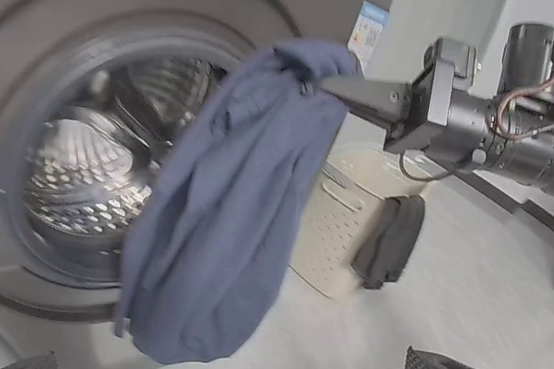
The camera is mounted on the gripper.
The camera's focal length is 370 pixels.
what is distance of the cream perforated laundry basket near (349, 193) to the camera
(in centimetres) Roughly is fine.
Looks like 86 centimetres.
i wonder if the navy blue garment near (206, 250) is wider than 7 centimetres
yes
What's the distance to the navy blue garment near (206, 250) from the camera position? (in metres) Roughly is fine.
Its depth is about 0.28 metres.
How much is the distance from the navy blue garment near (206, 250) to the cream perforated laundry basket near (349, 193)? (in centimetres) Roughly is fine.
Somewhere around 66 centimetres.
